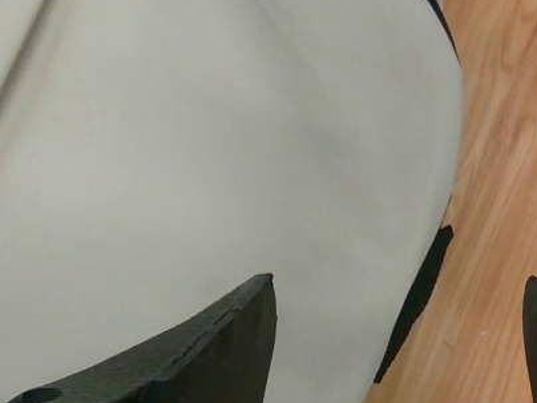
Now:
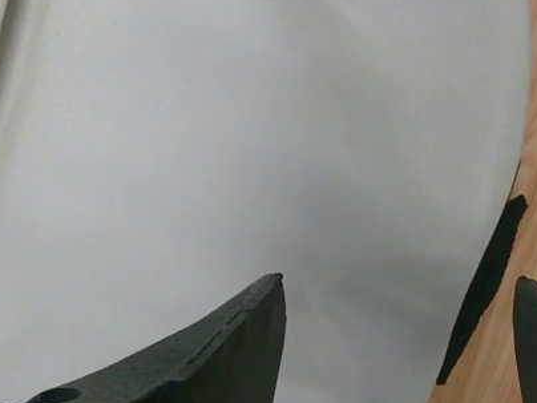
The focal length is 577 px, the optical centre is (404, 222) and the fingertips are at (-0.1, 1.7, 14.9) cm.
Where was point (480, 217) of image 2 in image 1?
[417, 239]
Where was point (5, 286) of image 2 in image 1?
out of view
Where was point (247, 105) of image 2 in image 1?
[229, 134]
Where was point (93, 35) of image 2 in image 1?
[100, 68]
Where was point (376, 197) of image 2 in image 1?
[336, 215]
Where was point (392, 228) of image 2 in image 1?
[349, 240]
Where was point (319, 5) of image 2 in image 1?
[296, 59]
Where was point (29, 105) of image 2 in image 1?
[30, 122]
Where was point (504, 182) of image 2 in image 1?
[438, 210]
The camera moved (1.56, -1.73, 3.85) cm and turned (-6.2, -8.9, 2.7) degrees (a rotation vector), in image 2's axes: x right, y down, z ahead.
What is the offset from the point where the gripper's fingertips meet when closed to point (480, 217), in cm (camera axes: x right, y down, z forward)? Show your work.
In image 1: (417, 239)
Lens distortion: small
With the camera's turn undone = (417, 239) rotated by (6.2, 8.9, -2.7) degrees = (507, 173)
Disparity in y = 173 - 217 = -44 px
Pixels from centre = 173 - 222 = -49 px
Depth = (focal length * move down - pixels from centre * move ahead) / disparity = (577 * (-1.73) - (-49) * 3.85) / (-44) = (-998.21 - (-188.65)) / (-44) = -809.56 / (-44) = 18.4 cm
Right of the camera = (x - centre x) * depth / focal length = (480 - 404) * 18.4 / 577 = 2.4 cm
Down from the camera = (y - centre y) * depth / focal length = (217 - 222) * 18.4 / 577 = -0.2 cm
From the fingertips = (right, down, depth) - fingertips = (2.4, -0.2, 18.4) - (-0.1, 1.7, 14.9) = (2.5, -1.9, 3.5) cm
Would closing now pinch that exact spot? no
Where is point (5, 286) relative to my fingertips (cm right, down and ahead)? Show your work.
In image 1: out of view, so can't triangulate
Estimated depth ~ 19.5 cm
Right of the camera = (x - centre x) * depth / focal length = (5 - 404) * 19.5 / 577 = -13.5 cm
Down from the camera = (y - centre y) * depth / focal length = (286 - 222) * 19.5 / 577 = 2.2 cm
From the fingertips = (right, down, depth) - fingertips = (-13.5, 2.2, 19.5) - (-0.1, 1.7, 14.9) = (-13.4, 0.5, 4.6) cm
Would closing now pinch that exact spot? no
